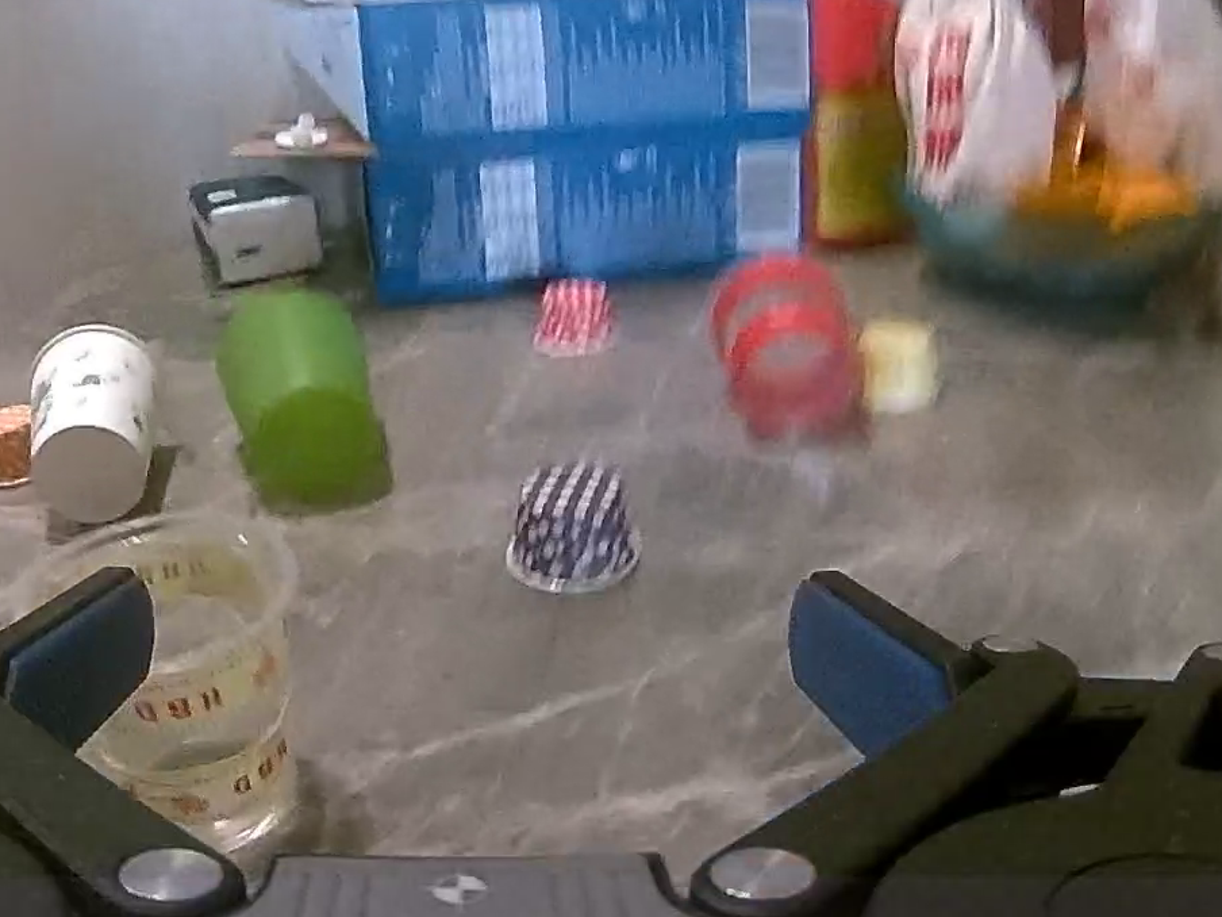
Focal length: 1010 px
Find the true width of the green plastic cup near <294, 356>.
6.2 centimetres
